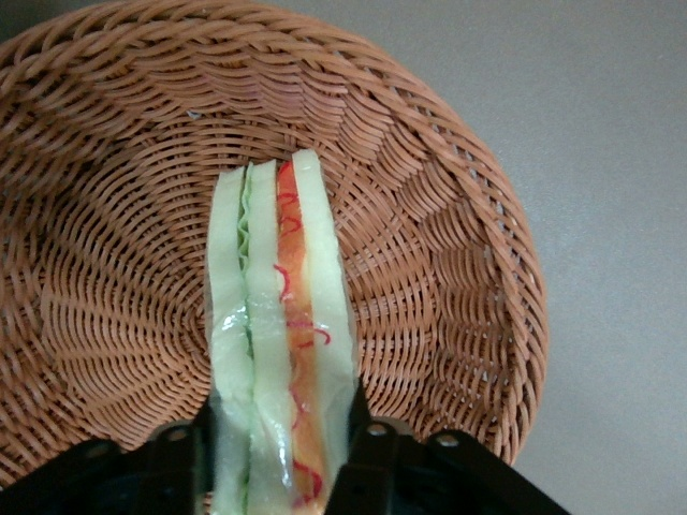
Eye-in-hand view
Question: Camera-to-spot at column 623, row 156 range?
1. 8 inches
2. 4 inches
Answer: 1

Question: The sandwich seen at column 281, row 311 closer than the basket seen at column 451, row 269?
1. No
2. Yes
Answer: 2

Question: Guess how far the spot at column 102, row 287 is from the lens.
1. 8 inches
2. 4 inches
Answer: 1

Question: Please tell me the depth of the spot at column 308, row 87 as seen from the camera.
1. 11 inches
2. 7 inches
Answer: 2

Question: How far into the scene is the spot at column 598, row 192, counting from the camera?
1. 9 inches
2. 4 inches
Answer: 1

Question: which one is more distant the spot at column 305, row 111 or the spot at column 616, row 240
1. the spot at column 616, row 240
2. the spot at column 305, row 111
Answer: 1

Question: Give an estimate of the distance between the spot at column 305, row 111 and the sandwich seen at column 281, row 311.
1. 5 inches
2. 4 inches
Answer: 2

